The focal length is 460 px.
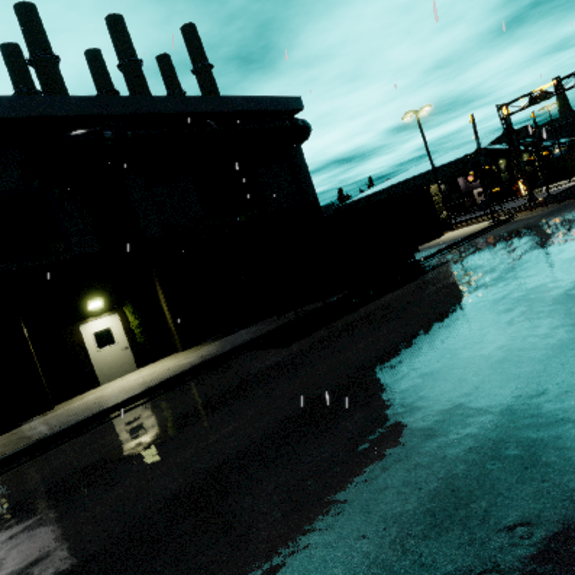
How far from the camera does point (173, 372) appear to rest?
50.1 ft

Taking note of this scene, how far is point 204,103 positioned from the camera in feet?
70.5

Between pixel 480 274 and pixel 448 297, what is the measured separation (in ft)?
9.00

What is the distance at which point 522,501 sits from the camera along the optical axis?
4.04m

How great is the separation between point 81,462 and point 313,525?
6846 mm

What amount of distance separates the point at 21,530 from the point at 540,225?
2447 cm

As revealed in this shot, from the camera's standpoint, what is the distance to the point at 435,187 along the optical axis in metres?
39.1

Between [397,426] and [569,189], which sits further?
[569,189]

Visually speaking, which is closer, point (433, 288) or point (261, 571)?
point (261, 571)

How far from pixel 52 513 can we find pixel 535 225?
24748mm

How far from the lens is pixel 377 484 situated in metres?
5.14

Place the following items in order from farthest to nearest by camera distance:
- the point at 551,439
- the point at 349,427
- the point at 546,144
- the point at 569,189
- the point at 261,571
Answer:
the point at 546,144, the point at 569,189, the point at 349,427, the point at 551,439, the point at 261,571

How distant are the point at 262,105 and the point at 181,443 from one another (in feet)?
63.9

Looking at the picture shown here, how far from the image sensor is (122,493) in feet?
24.5

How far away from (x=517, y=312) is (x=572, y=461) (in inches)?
232

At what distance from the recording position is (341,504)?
5005 mm

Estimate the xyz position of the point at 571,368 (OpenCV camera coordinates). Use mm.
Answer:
(3908, 1108, 6218)

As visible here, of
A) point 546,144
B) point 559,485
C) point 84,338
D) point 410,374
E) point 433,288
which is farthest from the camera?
point 546,144

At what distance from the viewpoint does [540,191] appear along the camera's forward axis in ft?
188

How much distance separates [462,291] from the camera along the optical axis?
13.6 meters

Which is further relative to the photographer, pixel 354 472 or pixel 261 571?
pixel 354 472

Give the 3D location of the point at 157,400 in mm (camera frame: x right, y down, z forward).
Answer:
(-3624, 3152, 13287)

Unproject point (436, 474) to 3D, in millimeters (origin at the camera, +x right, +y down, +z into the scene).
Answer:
(1597, 1982, 4916)
